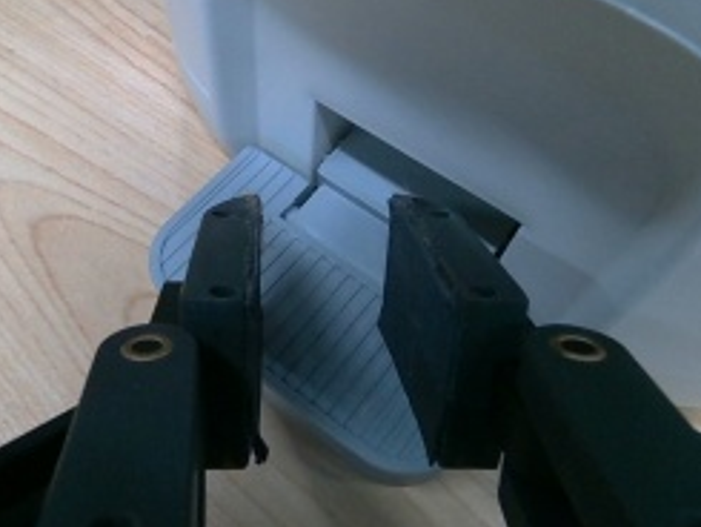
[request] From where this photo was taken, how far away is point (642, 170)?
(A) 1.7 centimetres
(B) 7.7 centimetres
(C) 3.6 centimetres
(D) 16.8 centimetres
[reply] B
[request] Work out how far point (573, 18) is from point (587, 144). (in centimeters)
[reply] 1.8 centimetres.
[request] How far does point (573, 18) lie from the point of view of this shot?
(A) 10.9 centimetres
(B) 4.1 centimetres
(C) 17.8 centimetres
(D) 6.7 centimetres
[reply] D
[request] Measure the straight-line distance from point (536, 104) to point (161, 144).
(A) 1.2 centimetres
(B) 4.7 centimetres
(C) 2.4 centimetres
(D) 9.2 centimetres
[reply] D
